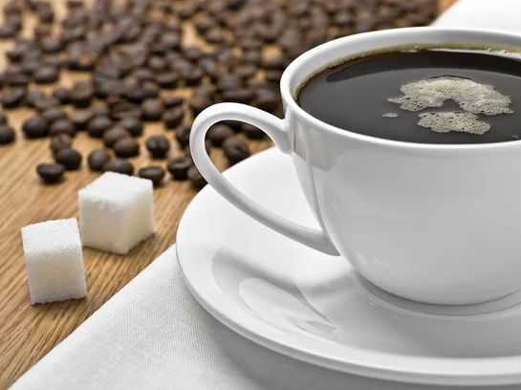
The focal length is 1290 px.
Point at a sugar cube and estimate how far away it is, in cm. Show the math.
Position in the image: (54, 261)
Edges: (49, 221), (59, 300)
Size in pixels = √((59 − 49)² + (300 − 221)²) = 80 px
Physical size ≈ 2.4 cm
Depth = focal length × physical size / size in pixels = 1290 × 2.4 / 80 = 38.7 cm
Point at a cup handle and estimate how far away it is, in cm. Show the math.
Position in the image: (229, 189)
Edges: (206, 109), (331, 254)
Size in pixels = √((331 − 206)² + (254 − 109)²) = 191 px
Physical size ≈ 5.3 cm
Depth = focal length × physical size / size in pixels = 1290 × 5.3 / 191 = 35.8 cm
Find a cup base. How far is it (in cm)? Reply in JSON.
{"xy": [457, 309], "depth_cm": 34.4}
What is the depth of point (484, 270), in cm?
33.1
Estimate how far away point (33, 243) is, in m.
0.393
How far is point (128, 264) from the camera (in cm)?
42.1
